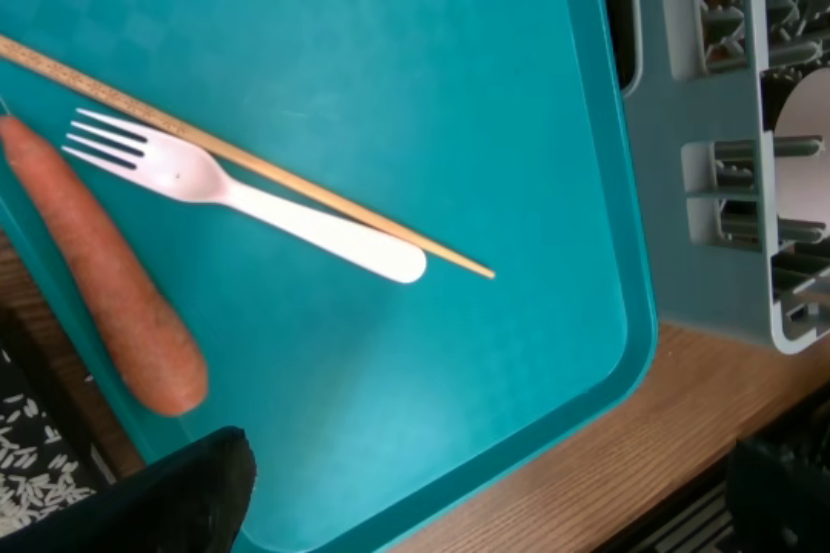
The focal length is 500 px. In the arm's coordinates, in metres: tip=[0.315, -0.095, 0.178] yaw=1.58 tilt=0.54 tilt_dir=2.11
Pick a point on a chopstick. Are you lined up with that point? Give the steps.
Chopstick: at (23, 56)
Going straight down, the gripper lands at: (323, 281)
Gap right in the image ≈ -0.104 m
Gap up in the image ≈ 0.095 m
Image right, in the arm's axes = (cos(yaw), sin(yaw)) = (cos(1.58), sin(1.58)) = (-0.009, 1.000)
Image up, in the arm's axes = (-sin(yaw), cos(yaw)) = (-1.000, -0.009)
Move = gap right × image right + gap up × image up = -0.104 × (-0.009, 1.000) + 0.095 × (-1.000, -0.009) = (-0.094, -0.105) m
Target = tip + move = (0.315, -0.095) + (-0.094, -0.105) = (0.221, -0.200) m
Distance to move = √((-0.094)² + (-0.105)²) = 0.141 m
Lined up (within 0.02 m)? 0.141 ≥ 0.02, so no
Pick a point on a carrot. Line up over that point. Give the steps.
Carrot: at (154, 351)
Going straight down, the gripper lands at: (323, 281)
Gap right in the image ≈ -0.073 m
Gap up in the image ≈ -0.019 m
Image right, in the arm's axes = (cos(yaw), sin(yaw)) = (cos(1.58), sin(1.58)) = (-0.009, 1.000)
Image up, in the arm's axes = (-sin(yaw), cos(yaw)) = (-1.000, -0.009)
Move = gap right × image right + gap up × image up = -0.073 × (-0.009, 1.000) + (-0.019) × (-1.000, -0.009) = (0.020, -0.073) m
Target = tip + move = (0.315, -0.095) + (0.020, -0.073) = (0.335, -0.168) m
Distance to move = √(0.020² + (-0.073)²) = 0.076 m
Lined up before moving (within 0.02 m)? 0.076 ≥ 0.02, so no
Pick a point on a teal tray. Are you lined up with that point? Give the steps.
Teal tray: at (434, 105)
Going straight down, the gripper lands at: (323, 281)
Gap right in the image ≈ 0.061 m
Gap up in the image ≈ 0.090 m
Image right, in the arm's axes = (cos(yaw), sin(yaw)) = (cos(1.58), sin(1.58)) = (-0.009, 1.000)
Image up, in the arm's axes = (-sin(yaw), cos(yaw)) = (-1.000, -0.009)
Move = gap right × image right + gap up × image up = 0.061 × (-0.009, 1.000) + 0.090 × (-1.000, -0.009) = (-0.091, 0.060) m
Target = tip + move = (0.315, -0.095) + (-0.091, 0.060) = (0.224, -0.035) m
Distance to move = √((-0.091)² + 0.060²) = 0.109 m
Lined up (within 0.02 m)? 0.109 ≥ 0.02, so no
